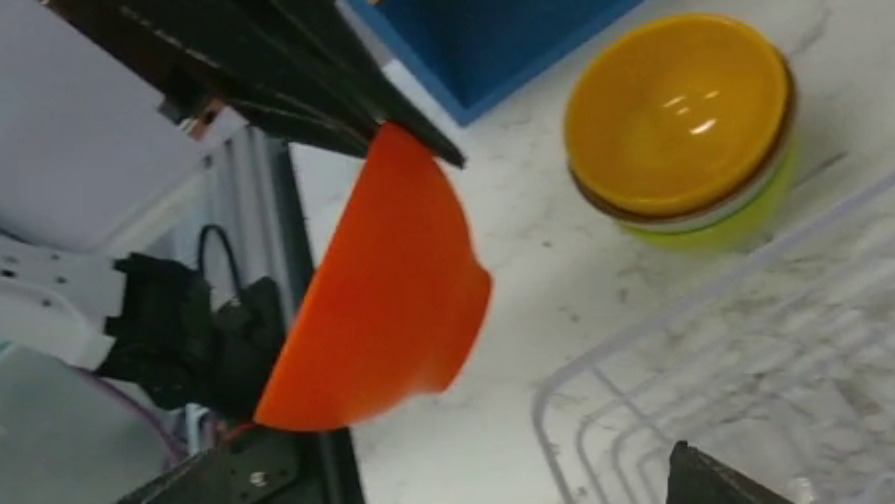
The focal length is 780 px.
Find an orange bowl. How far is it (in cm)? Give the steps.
Pixel: (386, 331)
Edge pixels: (343, 425), (449, 182)
Apparent size = √((449 - 343)² + (425 - 182)²) = 265 px
Real size ≈ 8.6 cm
Depth = focal length × real size / apparent size = 780 × 8.6 / 265 = 25.3 cm
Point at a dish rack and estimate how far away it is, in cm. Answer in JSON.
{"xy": [860, 368], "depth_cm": 39.0}
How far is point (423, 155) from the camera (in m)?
0.249
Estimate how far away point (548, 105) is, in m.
0.575
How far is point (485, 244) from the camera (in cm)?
55.7
